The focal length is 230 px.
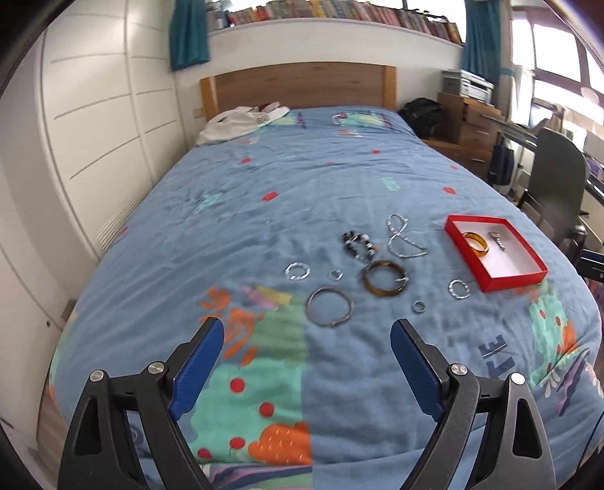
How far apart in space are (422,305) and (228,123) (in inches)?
58.51

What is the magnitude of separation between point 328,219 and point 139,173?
126.7 centimetres

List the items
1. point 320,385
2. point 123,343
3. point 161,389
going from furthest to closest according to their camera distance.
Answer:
point 123,343
point 320,385
point 161,389

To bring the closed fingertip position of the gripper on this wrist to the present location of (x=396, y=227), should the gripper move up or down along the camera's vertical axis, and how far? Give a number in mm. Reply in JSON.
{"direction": "up", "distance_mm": 98}

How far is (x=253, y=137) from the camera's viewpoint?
3.820 feet

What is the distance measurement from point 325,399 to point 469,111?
2016 millimetres

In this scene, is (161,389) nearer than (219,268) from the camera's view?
Yes

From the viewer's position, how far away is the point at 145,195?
3.737 ft

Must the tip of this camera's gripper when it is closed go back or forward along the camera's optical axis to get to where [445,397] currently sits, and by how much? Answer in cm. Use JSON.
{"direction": "back", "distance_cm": 7.3}

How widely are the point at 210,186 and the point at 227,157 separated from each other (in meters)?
0.317

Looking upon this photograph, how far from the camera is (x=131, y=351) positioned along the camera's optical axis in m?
0.285

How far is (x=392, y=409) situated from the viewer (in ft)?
0.730

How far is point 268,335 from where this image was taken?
313mm

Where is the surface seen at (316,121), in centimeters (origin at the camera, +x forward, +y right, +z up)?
(127.4, 5.9, 84.3)

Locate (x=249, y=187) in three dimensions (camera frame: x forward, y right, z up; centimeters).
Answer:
(65.6, -17.0, 20.7)

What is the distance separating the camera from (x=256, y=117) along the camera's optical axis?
1238mm

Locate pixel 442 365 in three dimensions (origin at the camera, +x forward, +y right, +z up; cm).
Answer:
(6.9, 5.0, -4.0)

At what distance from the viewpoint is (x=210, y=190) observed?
67.3 centimetres

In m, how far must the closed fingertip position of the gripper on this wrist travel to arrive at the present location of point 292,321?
0.209

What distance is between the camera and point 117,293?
0.377m

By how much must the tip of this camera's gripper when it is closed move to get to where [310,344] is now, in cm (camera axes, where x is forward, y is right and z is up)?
(17.2, 0.5, -8.5)

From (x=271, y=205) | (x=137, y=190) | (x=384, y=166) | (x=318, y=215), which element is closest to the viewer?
(x=318, y=215)

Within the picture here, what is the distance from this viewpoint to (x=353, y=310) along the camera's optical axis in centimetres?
33.9

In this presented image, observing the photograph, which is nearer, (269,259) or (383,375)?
(383,375)

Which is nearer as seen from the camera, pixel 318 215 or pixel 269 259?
pixel 269 259

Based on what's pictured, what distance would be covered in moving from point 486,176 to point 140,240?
2234 mm

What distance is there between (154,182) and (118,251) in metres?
1.006
